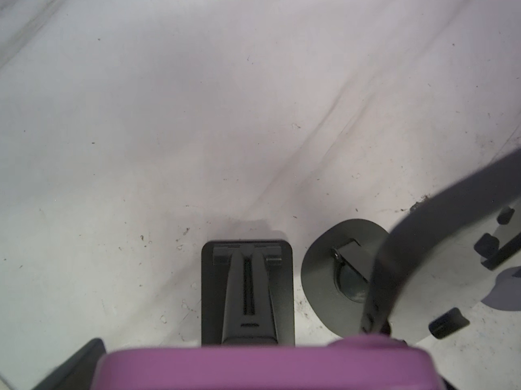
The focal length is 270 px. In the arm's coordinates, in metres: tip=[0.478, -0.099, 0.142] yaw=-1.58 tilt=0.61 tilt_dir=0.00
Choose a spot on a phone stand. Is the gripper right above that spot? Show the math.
Phone stand: at (247, 289)
Spot straight below the gripper: (249, 329)
Offset right in the picture ≈ -0.001 m
Offset up in the picture ≈ 0.011 m
Picture right, in the arm's axes = (cos(yaw), sin(yaw)) = (cos(-1.58), sin(-1.58)) = (-0.009, -1.000)
Picture up, in the arm's axes = (-sin(yaw), cos(yaw)) = (1.000, -0.009)
Move = offset right * picture right + offset up * picture up = -0.001 * (-0.009, -1.000) + 0.011 * (1.000, -0.009) = (0.011, 0.001) m
Goal = tip + move = (0.478, -0.099) + (0.011, 0.001) = (0.489, -0.098) m
Length of the move = sqrt(0.011^2 + 0.001^2) = 0.011 m
Lined up (within 0.02 m)? 0.011 < 0.02, so yes
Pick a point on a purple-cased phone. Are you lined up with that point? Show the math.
Purple-cased phone: at (264, 370)
Spot straight below the gripper: (249, 329)
Offset right in the picture ≈ 0.004 m
Offset up in the picture ≈ 0.015 m, ignoring height (the point only appears below the landing spot because of the viewpoint)
Picture right, in the arm's axes = (cos(yaw), sin(yaw)) = (cos(-1.58), sin(-1.58)) = (-0.009, -1.000)
Picture up, in the arm's axes = (-sin(yaw), cos(yaw)) = (1.000, -0.009)
Move = offset right * picture right + offset up * picture up = 0.004 * (-0.009, -1.000) + 0.015 * (1.000, -0.009) = (0.015, -0.004) m
Goal = tip + move = (0.478, -0.099) + (0.015, -0.004) = (0.493, -0.103) m
Length of the move = sqrt(0.015^2 + (-0.004)^2) = 0.016 m
Lined up (within 0.02 m)? 0.016 < 0.02, so yes
